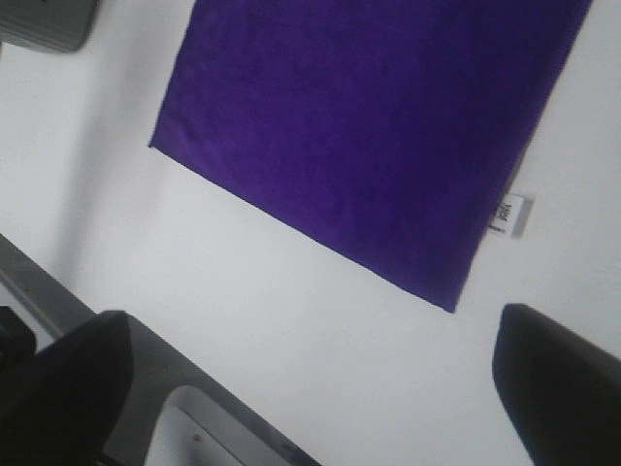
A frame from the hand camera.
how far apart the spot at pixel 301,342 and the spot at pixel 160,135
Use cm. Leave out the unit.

24.2

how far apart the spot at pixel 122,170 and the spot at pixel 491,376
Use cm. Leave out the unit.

39.1

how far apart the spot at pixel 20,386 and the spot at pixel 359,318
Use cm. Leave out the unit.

27.8

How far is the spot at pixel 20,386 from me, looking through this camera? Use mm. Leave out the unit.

82

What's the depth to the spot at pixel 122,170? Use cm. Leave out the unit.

50.0

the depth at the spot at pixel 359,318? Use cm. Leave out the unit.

34.3

